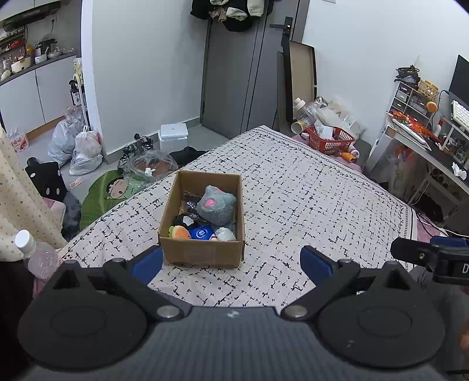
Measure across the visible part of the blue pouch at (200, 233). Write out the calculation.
Real span ≈ 5.1 cm
Edges: (190, 235), (213, 231)
Span in pixels = √((213 − 190)² + (235 − 231)²) = 23 px
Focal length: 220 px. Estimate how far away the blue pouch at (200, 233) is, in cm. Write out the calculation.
Distance from the camera = focal length × real span / span in pixels = 220 × 5.1 / 23 = 48.8 cm
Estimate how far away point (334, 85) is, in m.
1.04
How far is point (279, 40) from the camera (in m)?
1.09
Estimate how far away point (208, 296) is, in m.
0.37
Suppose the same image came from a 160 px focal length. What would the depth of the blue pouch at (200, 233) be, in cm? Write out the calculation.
Distance from the camera = focal length × real span / span in pixels = 160 × 5.1 / 23 = 35.5 cm
